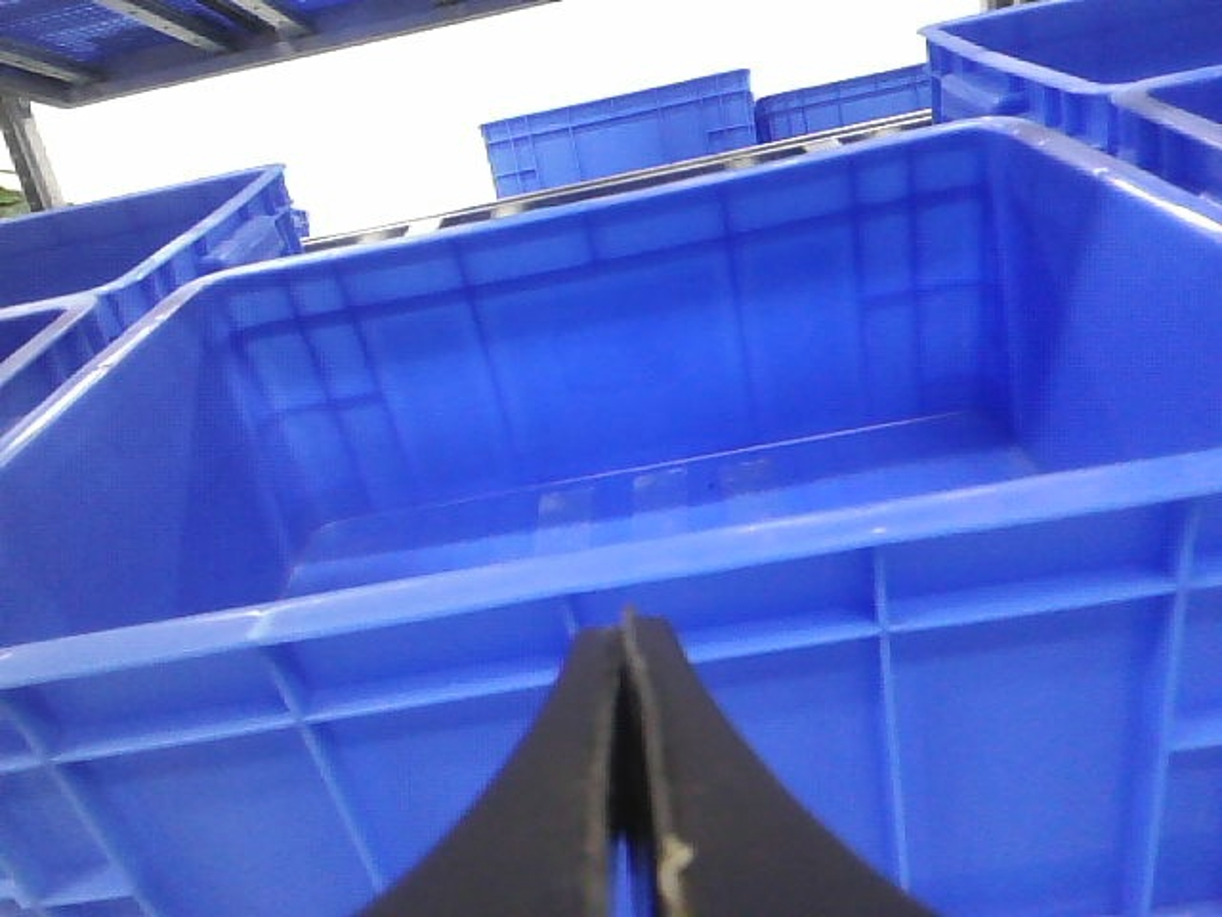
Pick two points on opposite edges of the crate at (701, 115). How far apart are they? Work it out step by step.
Actual span ≈ 38.0 cm
Edge pixels: (490, 162), (751, 106)
Span in pixels = sqrt((751 - 490)^2 + (162 - 106)^2) = 267 px
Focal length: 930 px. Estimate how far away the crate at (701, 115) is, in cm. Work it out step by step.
Distance from the camera = focal length * actual span / span in pixels = 930 * 38.0 / 267 = 132.4 cm
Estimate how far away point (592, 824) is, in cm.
7.3
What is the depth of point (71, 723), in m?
0.222
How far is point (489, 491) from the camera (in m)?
0.536
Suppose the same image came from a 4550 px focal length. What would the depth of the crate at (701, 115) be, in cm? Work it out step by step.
Distance from the camera = focal length * actual span / span in pixels = 4550 * 38.0 / 267 = 647.6 cm
